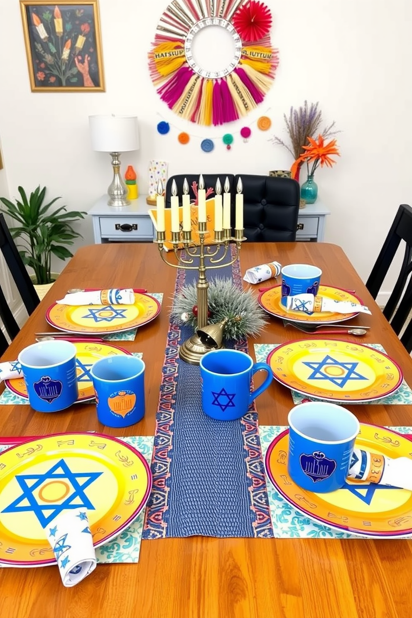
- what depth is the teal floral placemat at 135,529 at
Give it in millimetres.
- ~1224 mm.
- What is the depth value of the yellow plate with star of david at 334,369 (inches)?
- ~63.1 in.
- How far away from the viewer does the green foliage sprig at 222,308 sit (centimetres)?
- ~174.1 cm.
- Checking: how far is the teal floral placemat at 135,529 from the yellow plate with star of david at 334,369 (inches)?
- ~22.8 in.
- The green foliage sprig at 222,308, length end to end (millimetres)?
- ~208 mm.
